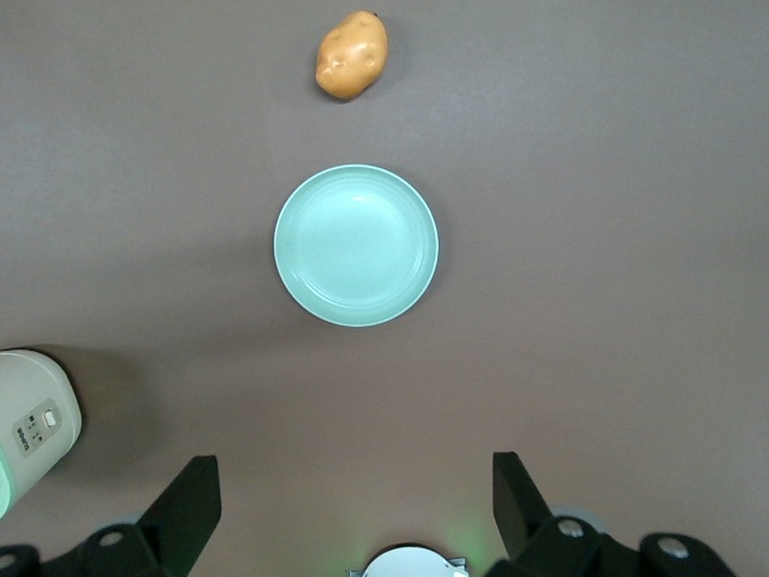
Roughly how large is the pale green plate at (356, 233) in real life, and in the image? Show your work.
Physical size ≈ 19.7 cm
Edge pixels: (274, 245), (437, 245)
Size in pixels = 437 - 274 = 163 px
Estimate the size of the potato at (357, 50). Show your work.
Physical size ≈ 9.1 cm
Edge pixels: (319, 85), (384, 28)
Size in pixels = sqrt((384 - 319)^2 + (85 - 28)^2) = 86 px
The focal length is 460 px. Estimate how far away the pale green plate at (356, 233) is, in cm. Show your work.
Distance from the camera = focal length * physical size / size in pixels = 460 * 19.7 / 163 = 55.6 cm
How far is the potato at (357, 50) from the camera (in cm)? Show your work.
Distance from the camera = focal length * physical size / size in pixels = 460 * 9.1 / 86 = 48.7 cm
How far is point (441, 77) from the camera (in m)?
0.54
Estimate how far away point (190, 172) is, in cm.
55.3
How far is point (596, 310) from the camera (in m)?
0.62
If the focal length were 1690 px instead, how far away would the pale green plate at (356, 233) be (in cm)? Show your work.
Distance from the camera = focal length * physical size / size in pixels = 1690 * 19.7 / 163 = 204.3 cm
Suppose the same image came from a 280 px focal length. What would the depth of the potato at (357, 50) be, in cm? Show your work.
Distance from the camera = focal length * physical size / size in pixels = 280 * 9.1 / 86 = 29.6 cm
